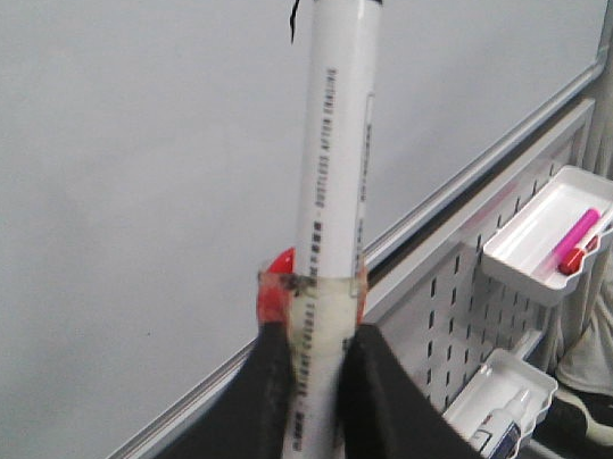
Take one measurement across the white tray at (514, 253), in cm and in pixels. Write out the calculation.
Actual size ≈ 9.1 cm
Edge pixels: (526, 205), (594, 259)
Size in the image = sqrt((594 - 526)^2 + (259 - 205)^2) = 87 px
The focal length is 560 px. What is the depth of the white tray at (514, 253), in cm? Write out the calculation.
Depth = focal length * actual size / size in the image = 560 * 9.1 / 87 = 58.6 cm
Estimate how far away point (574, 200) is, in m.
0.648
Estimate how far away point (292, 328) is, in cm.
12.2
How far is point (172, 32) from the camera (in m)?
0.222
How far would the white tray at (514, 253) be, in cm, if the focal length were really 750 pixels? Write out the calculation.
Depth = focal length * actual size / size in the image = 750 * 9.1 / 87 = 78.4 cm
